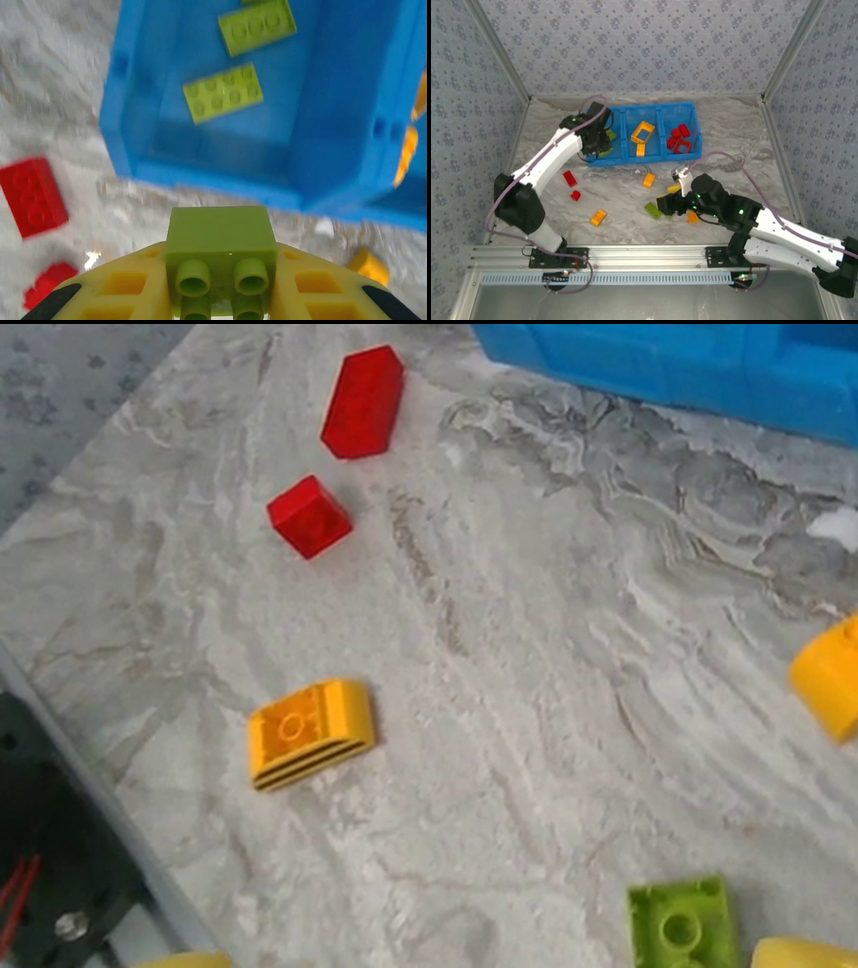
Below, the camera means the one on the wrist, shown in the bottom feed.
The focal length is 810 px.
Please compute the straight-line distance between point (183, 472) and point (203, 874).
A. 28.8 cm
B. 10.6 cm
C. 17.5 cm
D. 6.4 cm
A
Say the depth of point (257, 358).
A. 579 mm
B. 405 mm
A
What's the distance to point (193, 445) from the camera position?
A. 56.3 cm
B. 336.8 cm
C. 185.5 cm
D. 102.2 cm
A
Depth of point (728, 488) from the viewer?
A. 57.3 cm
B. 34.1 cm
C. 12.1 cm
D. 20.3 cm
B
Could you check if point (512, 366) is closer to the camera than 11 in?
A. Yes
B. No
B
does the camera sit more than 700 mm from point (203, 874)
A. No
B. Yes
A
